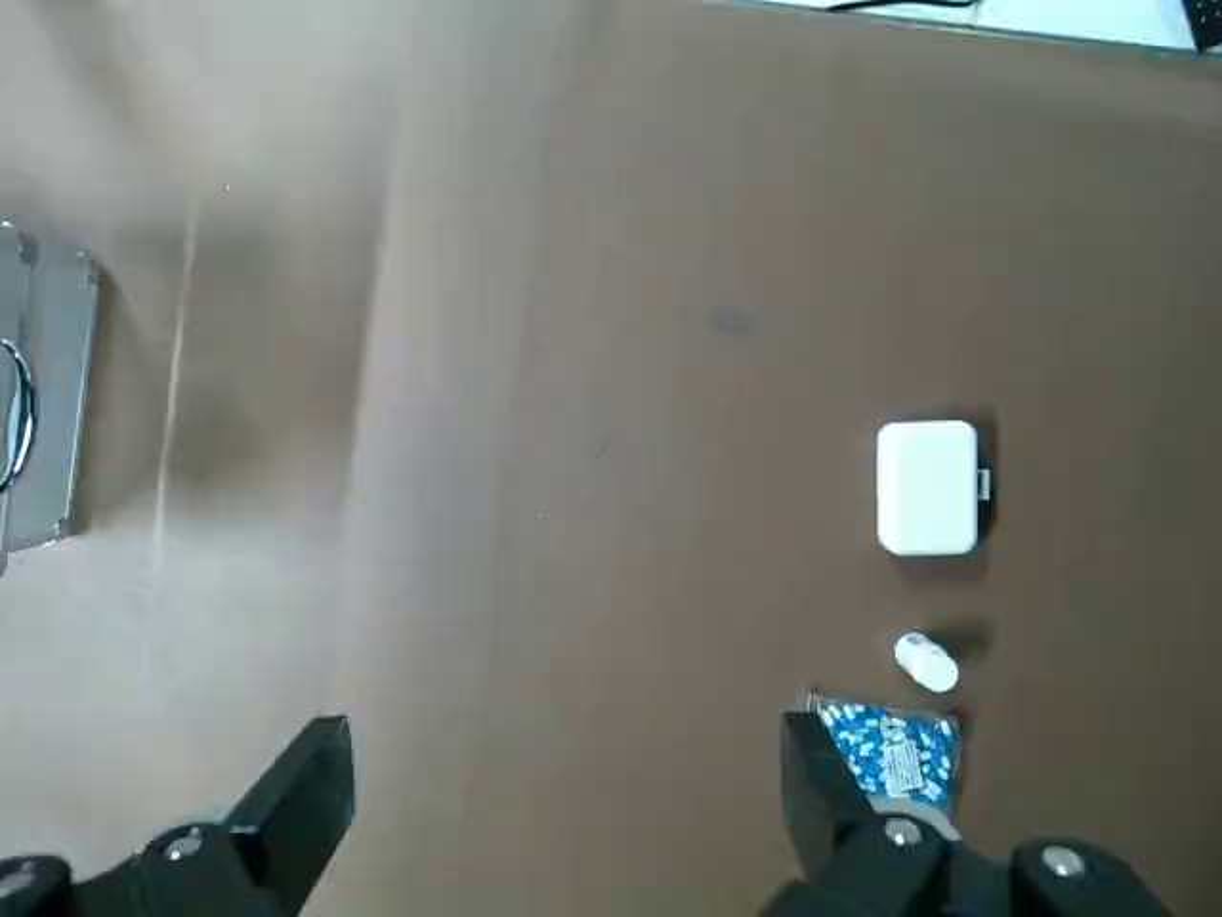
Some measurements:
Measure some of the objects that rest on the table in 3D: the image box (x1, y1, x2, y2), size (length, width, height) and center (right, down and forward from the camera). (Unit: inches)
white square box: [876, 420, 987, 556], [4.1, 3.1, 1.3], [10.2, 0.9, 24.0] in
small white bottle: [894, 632, 959, 693], [1.5, 1.3, 2.0], [10.2, 6.6, 23.9] in

